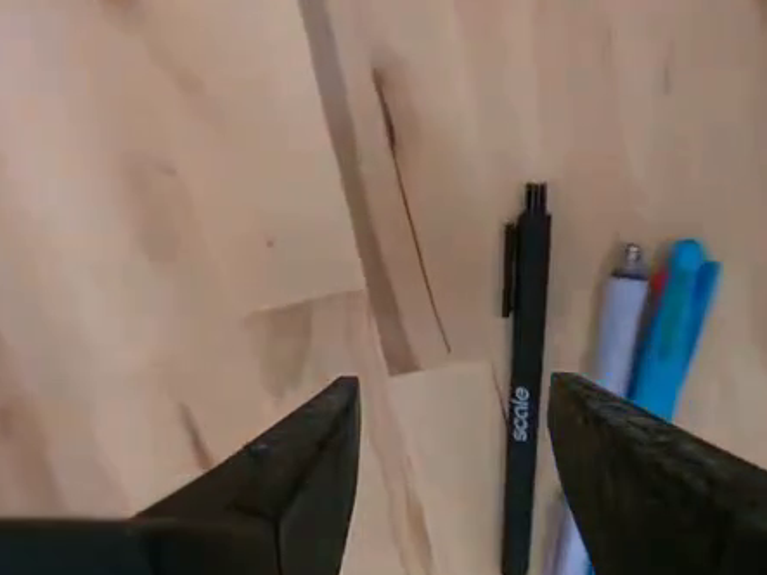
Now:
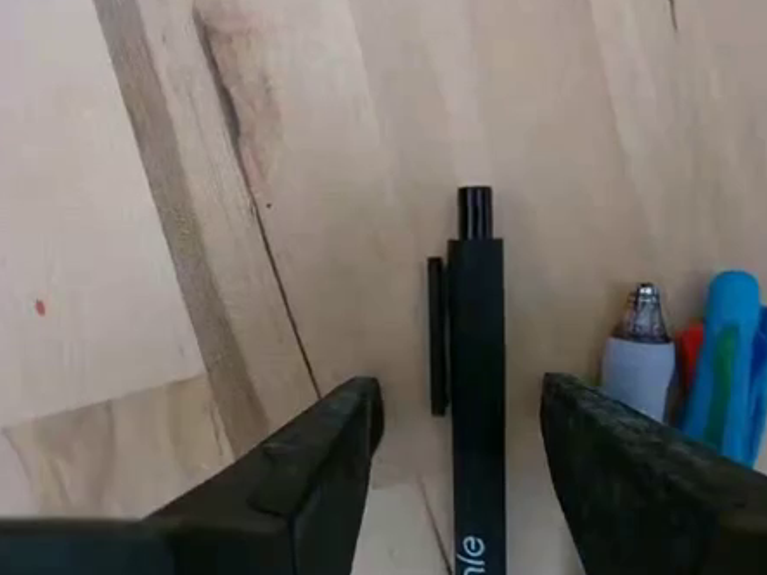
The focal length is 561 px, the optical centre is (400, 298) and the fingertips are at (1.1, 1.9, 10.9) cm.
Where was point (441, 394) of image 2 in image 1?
[508, 304]
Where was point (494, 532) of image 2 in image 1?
[534, 388]
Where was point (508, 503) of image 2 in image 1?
[543, 372]
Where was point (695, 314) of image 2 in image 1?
[662, 262]
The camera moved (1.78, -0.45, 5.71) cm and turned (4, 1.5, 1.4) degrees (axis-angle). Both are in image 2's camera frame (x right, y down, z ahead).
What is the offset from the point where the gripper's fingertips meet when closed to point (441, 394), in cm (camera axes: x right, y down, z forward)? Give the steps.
Same point in image 1: (508, 304)
Lens distortion: small
Corrected for the turn = (508, 304) rotated by (-4, -1.5, -1.4) degrees = (494, 341)
Disparity in x = 494 − 441 = 53 px
Pixels from centre = 494 − 400 = 94 px
Depth = (focal length × move right − pixels from centre × move ahead) / disparity = (561 × 1.78 − 94 × 5.71) / 53 = (998.58 − 536.74) / 53 = 461.84 / 53 = 8.7 cm
Right of the camera = (x − centre x) × depth / focal length = (441 − 400) × 8.7 / 561 = 0.6 cm
Down from the camera = (y − centre y) × depth / focal length = (394 − 298) × 8.7 / 561 = 1.5 cm
From the fingertips = (right, down, depth) − fingertips = (0.6, 1.5, 8.7) − (1.1, 1.9, 10.9) = (-0.5, -0.4, -2.2) cm
If I closed now, would that point be between the fingertips? maybe
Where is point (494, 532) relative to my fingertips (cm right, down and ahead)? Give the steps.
Same point in image 1: (534, 388)
Lens distortion: small
Corrected for the turn = (534, 388) rotated by (-4, -1.5, -1.4) degrees = (523, 425)
Disparity in y = 425 − 532 = -107 px
Pixels from centre = 425 − 298 = 127 px
Depth = (focal length × move down − pixels from centre × move ahead) / disparity = (561 × (-0.45) − 127 × 5.71) / (-107) = (-252.45 − 725.17) / (-107) = -977.62 / (-107) = 9.1 cm
Right of the camera = (x − centre x) × depth / focal length = (494 − 400) × 9.1 / 561 = 1.5 cm
Down from the camera = (y − centre y) × depth / focal length = (532 − 298) × 9.1 / 561 = 3.8 cm
From the fingertips = (right, down, depth) − fingertips = (1.5, 3.8, 9.1) − (1.1, 1.9, 10.9) = (0.4, 1.9, -1.8) cm
If I closed now, would that point be between the fingertips? maybe
